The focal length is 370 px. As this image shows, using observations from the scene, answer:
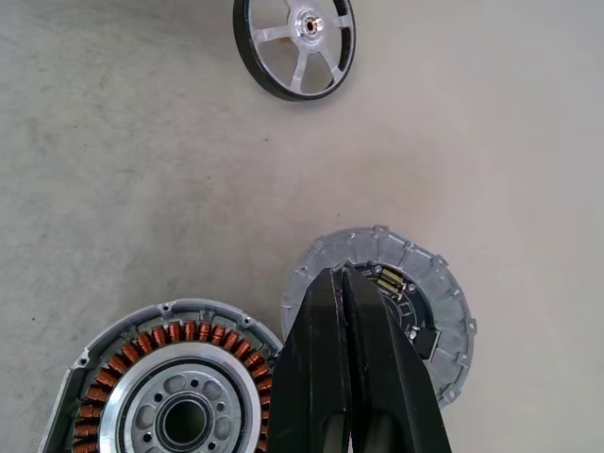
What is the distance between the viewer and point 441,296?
0.180 metres

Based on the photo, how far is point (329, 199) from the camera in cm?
22.9

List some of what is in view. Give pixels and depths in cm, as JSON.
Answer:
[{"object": "lid", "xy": [429, 282], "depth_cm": 18.3}]

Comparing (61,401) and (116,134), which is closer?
(61,401)

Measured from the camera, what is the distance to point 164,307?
0.492 ft

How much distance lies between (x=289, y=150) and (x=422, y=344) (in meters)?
0.135

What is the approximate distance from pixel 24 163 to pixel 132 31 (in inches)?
4.40

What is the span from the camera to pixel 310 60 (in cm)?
26.2

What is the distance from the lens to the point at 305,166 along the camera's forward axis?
0.233m

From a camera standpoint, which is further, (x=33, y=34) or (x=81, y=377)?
(x=33, y=34)

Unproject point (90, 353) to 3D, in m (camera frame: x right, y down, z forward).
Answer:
(-0.075, 0.047, 0.134)

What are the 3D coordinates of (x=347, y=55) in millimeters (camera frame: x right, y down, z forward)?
(36, -119, 264)

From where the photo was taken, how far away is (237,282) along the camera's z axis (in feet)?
0.624

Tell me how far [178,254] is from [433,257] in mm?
128

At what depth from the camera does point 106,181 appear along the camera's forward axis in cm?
18.8

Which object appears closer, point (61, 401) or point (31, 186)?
point (61, 401)

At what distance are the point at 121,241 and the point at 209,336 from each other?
6.6cm

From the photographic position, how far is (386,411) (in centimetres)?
5.8
